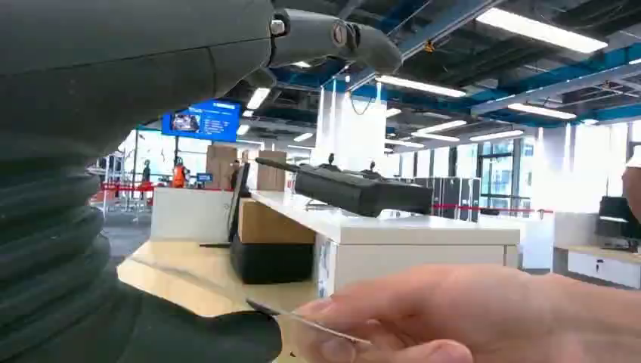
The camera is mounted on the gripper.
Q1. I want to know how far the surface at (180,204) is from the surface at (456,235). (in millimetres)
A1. 1349 millimetres

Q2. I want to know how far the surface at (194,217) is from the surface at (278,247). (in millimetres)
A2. 679 millimetres

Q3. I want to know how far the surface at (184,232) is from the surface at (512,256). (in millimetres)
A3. 1363 millimetres

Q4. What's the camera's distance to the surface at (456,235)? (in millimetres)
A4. 298 millimetres

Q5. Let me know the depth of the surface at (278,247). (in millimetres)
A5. 912 millimetres

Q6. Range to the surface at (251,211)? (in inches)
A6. 35.1 inches

